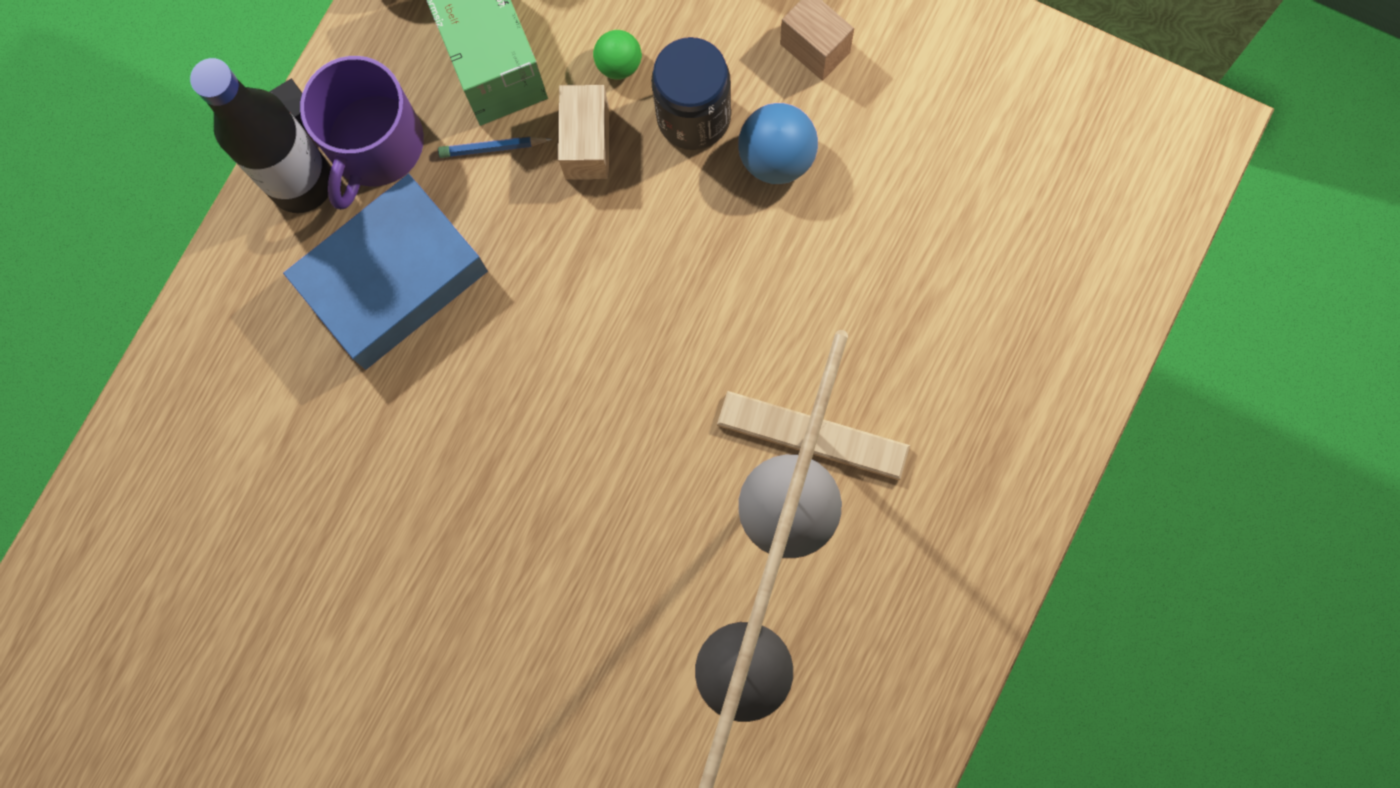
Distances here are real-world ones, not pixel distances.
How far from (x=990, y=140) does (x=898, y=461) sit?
0.30m

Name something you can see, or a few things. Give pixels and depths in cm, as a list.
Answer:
- ball (761, 676): 99.3 cm
- bottle (263, 139): 119.0 cm

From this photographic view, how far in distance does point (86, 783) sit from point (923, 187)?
0.86 metres

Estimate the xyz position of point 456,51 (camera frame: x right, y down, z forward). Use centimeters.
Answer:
(-20.4, -28.7, 127.5)

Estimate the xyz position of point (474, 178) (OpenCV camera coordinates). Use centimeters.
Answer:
(-19.9, -19.0, 134.0)

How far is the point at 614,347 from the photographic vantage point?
1.31m

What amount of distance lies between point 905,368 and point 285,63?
4.293 feet

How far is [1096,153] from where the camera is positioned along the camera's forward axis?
1.33m

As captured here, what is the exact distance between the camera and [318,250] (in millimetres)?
1282

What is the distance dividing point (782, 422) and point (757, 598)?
40.2cm

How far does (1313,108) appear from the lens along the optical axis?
2.18m

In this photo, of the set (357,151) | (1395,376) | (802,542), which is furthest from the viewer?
(1395,376)

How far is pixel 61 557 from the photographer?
50.61 inches

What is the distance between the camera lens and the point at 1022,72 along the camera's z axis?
134.5 cm

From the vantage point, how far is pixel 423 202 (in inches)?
50.71

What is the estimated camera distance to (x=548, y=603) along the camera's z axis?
4.158ft

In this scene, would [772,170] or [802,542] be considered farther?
[772,170]

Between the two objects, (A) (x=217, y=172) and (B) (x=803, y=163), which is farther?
(A) (x=217, y=172)
